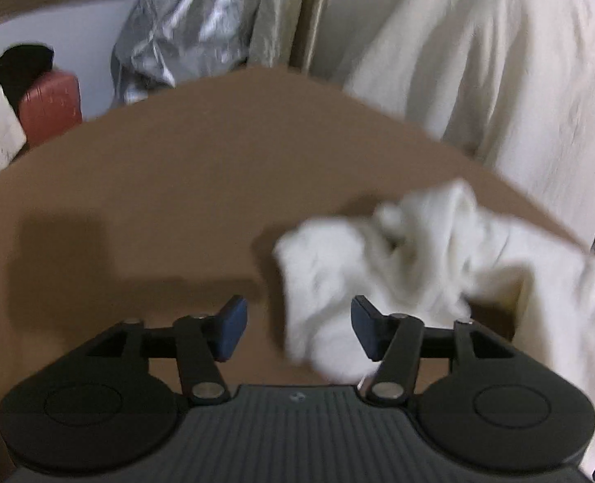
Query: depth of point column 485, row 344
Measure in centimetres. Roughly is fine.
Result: about 8 cm
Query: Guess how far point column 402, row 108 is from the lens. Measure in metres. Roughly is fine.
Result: about 0.72 m
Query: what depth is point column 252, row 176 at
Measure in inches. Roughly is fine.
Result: about 13 in
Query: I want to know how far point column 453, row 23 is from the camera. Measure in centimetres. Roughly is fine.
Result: about 55 cm
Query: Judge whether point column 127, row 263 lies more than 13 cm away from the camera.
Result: yep
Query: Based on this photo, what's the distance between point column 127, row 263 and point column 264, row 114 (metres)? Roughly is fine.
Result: about 0.30 m
